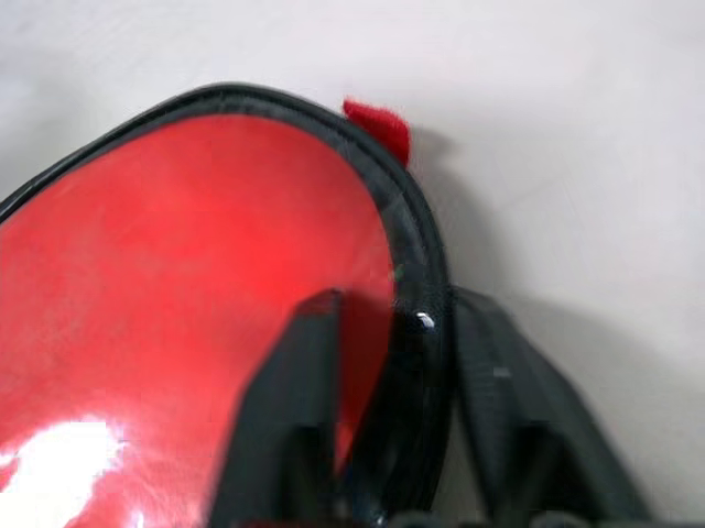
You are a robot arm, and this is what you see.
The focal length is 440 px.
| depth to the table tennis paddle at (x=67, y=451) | 11 cm. |
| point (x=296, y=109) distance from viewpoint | 13 cm. |
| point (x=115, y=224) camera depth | 14 cm. |
